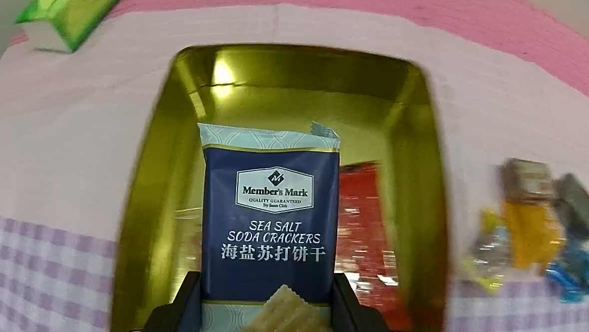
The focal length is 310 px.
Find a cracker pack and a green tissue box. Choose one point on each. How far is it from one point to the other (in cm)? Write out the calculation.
Cracker pack: at (270, 200), depth ≈ 10.7 cm
Green tissue box: at (59, 19), depth ≈ 23.4 cm
Gap in the image plane ≈ 29.0 cm
Depth gap = 23.4 - 10.7 = 12.7 cm
Distance = √(gap in the image plane² + depth gap²) = √(29.0² + 12.7²) = 31.7 cm
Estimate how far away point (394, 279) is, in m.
0.18
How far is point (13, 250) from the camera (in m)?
0.20
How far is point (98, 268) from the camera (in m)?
0.20
